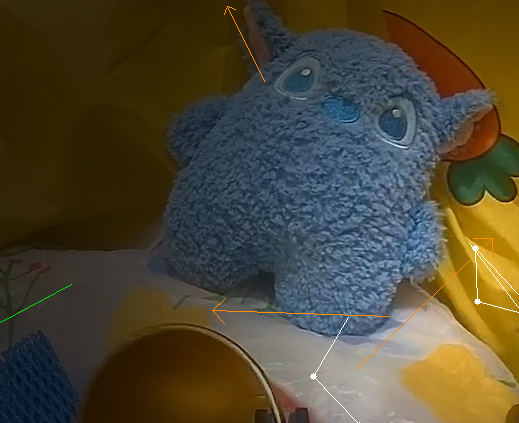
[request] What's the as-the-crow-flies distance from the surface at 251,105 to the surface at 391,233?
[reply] ~12.2 centimeters
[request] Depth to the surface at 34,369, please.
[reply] ~21.1 centimeters
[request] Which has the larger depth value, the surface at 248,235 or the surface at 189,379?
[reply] the surface at 248,235
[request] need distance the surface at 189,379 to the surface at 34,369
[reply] ~12.2 centimeters
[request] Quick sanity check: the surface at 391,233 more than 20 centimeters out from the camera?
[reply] yep
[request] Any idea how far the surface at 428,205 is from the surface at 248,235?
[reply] ~12.2 centimeters
